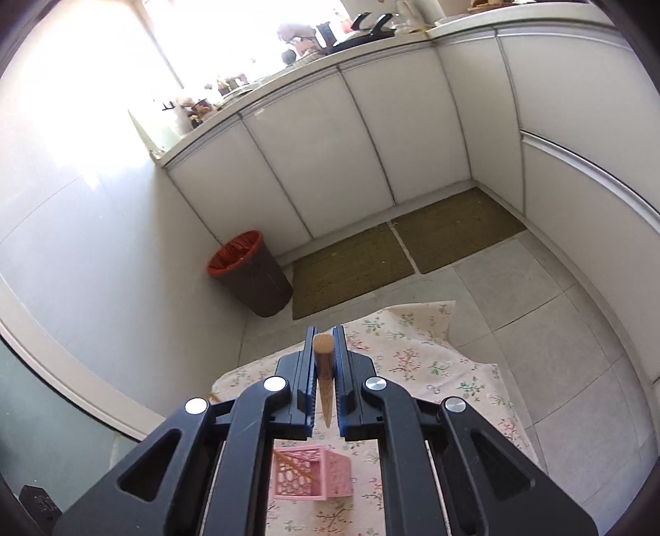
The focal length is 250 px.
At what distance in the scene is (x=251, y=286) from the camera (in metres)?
0.931

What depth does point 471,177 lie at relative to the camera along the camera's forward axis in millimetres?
986

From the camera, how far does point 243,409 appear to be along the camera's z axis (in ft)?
0.217

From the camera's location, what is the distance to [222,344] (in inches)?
35.15

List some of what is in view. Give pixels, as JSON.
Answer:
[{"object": "basket", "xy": [313, 473]}, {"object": "wooden chopstick", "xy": [323, 379]}]

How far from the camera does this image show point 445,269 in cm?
82.0

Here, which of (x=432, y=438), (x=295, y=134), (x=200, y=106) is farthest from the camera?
(x=200, y=106)

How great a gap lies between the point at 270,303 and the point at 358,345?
63.2 cm

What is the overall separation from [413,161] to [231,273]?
84.1cm

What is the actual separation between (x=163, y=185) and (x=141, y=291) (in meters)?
0.481

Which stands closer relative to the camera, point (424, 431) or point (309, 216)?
point (424, 431)

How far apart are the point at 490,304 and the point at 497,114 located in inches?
24.12

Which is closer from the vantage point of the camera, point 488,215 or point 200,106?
point 488,215

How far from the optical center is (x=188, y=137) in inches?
30.74

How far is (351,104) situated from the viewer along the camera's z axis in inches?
30.63

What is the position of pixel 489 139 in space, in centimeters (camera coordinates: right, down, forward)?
(59.2, -48.0, 68.5)

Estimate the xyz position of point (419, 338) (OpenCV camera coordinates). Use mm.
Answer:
(169, 119, 425)

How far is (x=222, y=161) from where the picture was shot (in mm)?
877
